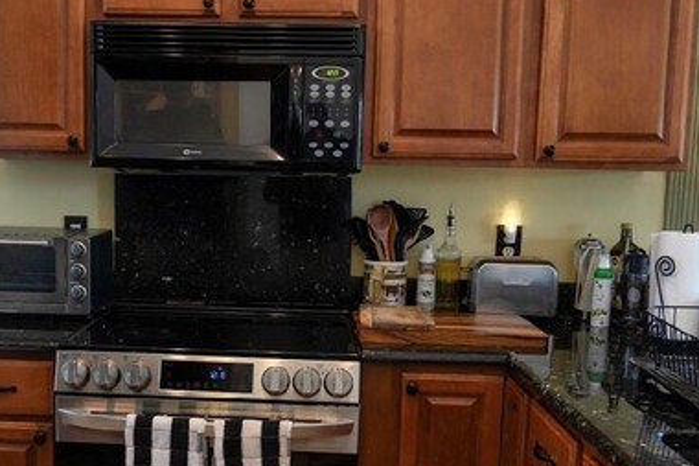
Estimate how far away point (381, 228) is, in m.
2.684
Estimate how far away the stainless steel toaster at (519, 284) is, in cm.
257.6
